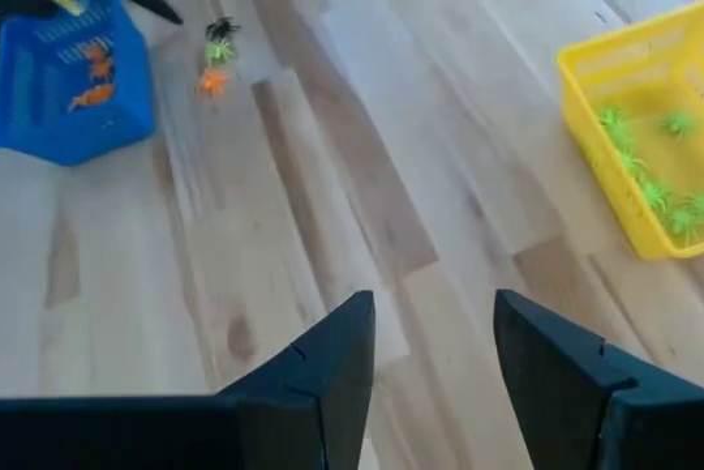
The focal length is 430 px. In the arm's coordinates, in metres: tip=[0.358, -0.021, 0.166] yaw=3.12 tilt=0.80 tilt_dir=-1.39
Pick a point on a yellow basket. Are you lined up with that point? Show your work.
Yellow basket: pixel (686, 63)
Spot straight below the gripper: (473, 377)
Error right in the picture: about 0.165 m
Error up in the picture: about 0.210 m
Picture right, in the arm's axes = (cos(yaw), sin(yaw)) = (cos(3.12), sin(3.12)) = (-1.000, 0.022)
Picture up, in the arm's axes = (-sin(yaw), cos(yaw)) = (-0.022, -1.000)
Move = error right * picture right + error up * picture up = 0.165 * (-1.000, 0.022) + 0.210 * (-0.022, -1.000) = (-0.170, -0.206) m
Target = tip + move = (0.358, -0.021) + (-0.170, -0.206) = (0.188, -0.227) m
Distance to move = sqrt((-0.170)^2 + (-0.206)^2) = 0.267 m
Lined up (within 0.02 m)? 0.267 >= 0.02, so no
